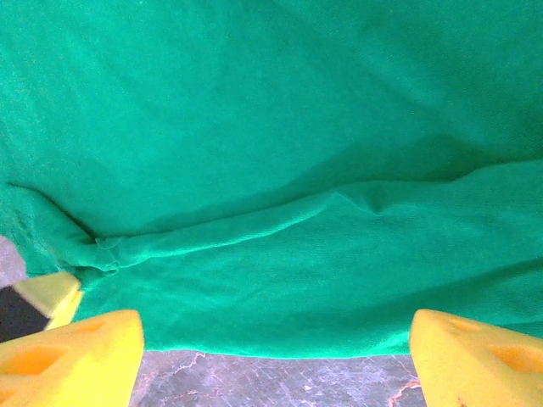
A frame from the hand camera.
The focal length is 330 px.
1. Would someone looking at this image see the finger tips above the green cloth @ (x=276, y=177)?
No
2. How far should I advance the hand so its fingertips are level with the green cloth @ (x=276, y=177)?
Around 8.0 centimetres
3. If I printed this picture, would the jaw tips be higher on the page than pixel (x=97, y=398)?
Yes
